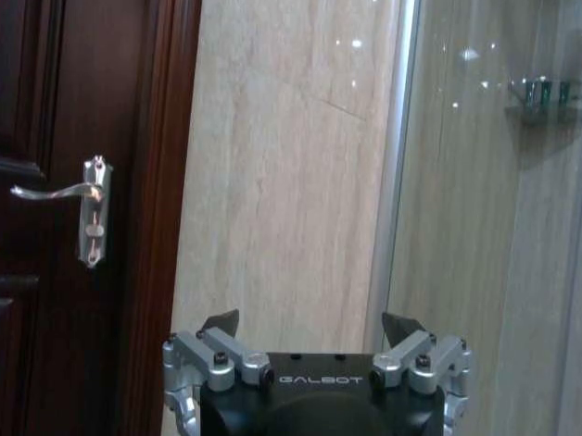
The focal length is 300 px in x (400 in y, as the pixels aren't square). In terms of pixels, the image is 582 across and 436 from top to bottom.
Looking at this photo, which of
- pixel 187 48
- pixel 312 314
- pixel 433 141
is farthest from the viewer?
pixel 433 141

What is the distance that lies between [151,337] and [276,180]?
0.320m

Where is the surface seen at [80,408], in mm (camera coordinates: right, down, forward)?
(-384, 261, 557)

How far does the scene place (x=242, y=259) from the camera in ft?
2.000

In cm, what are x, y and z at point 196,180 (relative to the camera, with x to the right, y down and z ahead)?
(-17.0, -5.1, 55.5)

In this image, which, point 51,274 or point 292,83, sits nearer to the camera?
point 51,274

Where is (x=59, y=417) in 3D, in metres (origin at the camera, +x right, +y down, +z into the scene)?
(-0.409, 0.265, 0.543)

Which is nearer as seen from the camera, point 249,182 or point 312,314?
point 249,182

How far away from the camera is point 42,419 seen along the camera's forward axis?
0.531 m

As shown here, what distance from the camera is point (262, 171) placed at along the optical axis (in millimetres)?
621

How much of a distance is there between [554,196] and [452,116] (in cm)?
58.4

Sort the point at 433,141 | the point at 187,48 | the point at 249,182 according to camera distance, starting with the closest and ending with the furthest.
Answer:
the point at 187,48 → the point at 249,182 → the point at 433,141

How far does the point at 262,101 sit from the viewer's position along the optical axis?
0.612m

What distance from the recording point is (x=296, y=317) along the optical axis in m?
0.686

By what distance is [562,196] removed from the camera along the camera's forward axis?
1.082 m

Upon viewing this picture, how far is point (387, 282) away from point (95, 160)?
667mm

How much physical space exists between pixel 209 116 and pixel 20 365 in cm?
44.6

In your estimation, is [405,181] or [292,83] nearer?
[292,83]

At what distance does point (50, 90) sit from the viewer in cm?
51.1

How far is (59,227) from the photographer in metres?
0.525

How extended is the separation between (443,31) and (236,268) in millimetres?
743

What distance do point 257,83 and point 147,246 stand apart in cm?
30.7

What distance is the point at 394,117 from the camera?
0.774 meters
